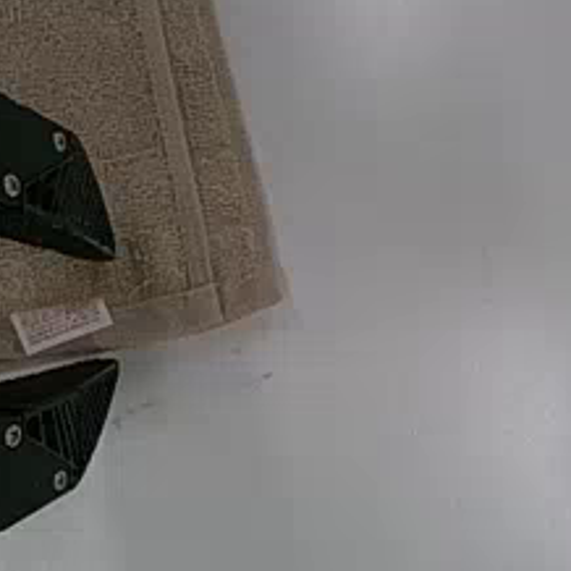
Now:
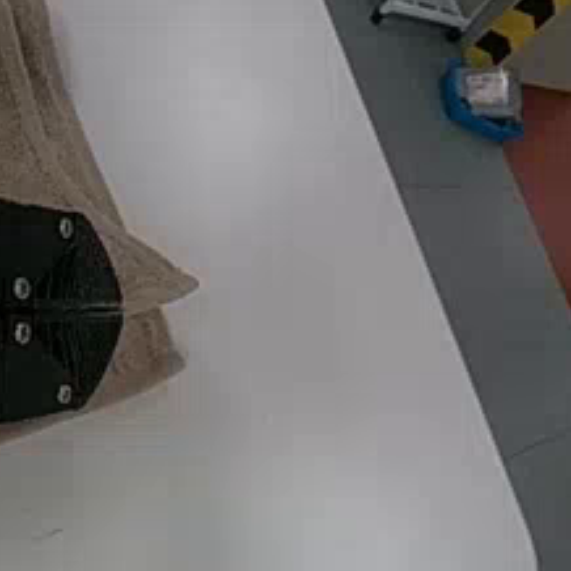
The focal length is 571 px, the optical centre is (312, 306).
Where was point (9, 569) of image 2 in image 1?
[227, 411]
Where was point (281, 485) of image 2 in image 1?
[506, 331]
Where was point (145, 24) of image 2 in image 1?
out of view
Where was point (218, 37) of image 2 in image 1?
out of view
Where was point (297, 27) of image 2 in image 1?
out of view
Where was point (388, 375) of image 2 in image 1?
out of view
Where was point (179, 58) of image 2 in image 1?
out of view
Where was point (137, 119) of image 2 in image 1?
out of view
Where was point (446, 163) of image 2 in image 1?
out of view
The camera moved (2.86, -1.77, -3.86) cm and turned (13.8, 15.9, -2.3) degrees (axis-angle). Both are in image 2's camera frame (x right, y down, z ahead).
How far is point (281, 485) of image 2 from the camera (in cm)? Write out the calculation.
Same point in image 1: (506, 331)
Lens distortion: small
Corrected for the turn = (506, 331) rotated by (-13.8, -15.9, 2.3) degrees = (340, 473)
Parallax in x = 340 − 281 = 59 px
Pixels from centre = 340 − 312 = 28 px
Depth = (focal length × move right − pixels from centre × move ahead) ÷ parallax = (571 × 2.86 − 28 × (-3.86)) ÷ 59 = (1633.06 − (-108.08)) ÷ 59 = 1741.14 ÷ 59 = 29.5 cm
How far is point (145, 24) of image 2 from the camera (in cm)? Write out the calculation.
Same point in image 1: out of view, so can't triangulate
Estimated depth ≈ 35.3 cm
